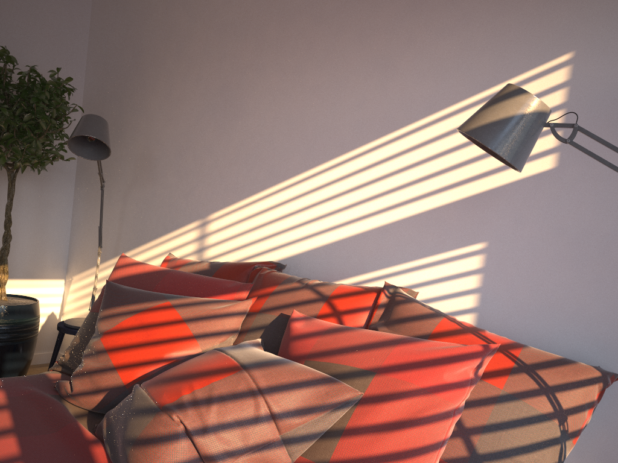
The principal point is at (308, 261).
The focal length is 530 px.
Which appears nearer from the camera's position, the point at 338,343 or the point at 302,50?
the point at 338,343

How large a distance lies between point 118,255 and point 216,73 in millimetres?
1351

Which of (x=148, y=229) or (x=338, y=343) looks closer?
(x=338, y=343)

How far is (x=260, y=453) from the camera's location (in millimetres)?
1313

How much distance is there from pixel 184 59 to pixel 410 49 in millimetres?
1496

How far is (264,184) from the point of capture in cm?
262

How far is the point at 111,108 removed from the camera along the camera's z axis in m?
3.57

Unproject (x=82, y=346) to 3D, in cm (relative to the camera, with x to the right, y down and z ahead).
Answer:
(-91, 35, 215)

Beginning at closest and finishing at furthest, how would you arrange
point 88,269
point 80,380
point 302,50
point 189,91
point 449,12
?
point 80,380
point 449,12
point 302,50
point 189,91
point 88,269

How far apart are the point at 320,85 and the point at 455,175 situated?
81 cm

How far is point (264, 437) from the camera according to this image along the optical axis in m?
1.32

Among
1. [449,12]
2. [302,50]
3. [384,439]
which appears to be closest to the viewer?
[384,439]

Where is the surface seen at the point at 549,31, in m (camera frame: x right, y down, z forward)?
(0.80, -0.76, 1.78)

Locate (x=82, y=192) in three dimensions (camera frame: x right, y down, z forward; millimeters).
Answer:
(-1599, -483, 3780)

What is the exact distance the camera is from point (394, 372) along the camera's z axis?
1.40m

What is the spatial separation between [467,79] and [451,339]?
97 cm

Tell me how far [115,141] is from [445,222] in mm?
2435

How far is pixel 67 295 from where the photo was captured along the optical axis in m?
3.87

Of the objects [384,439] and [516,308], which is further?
[516,308]

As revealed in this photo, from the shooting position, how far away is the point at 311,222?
242 centimetres

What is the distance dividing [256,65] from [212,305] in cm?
133

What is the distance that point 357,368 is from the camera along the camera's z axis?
147 centimetres

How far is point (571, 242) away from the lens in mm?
1713
